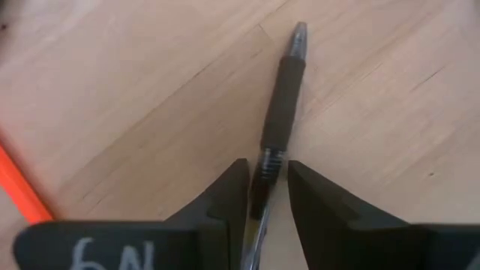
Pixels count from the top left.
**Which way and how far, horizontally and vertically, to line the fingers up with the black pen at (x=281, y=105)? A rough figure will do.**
1 cm right and 3 cm up

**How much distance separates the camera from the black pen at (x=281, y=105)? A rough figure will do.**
About 10 cm

